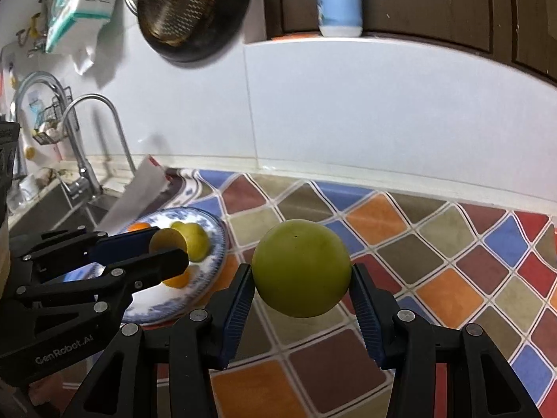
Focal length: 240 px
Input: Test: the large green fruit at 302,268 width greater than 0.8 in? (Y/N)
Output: Y.
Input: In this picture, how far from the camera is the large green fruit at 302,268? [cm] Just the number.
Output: 9.7
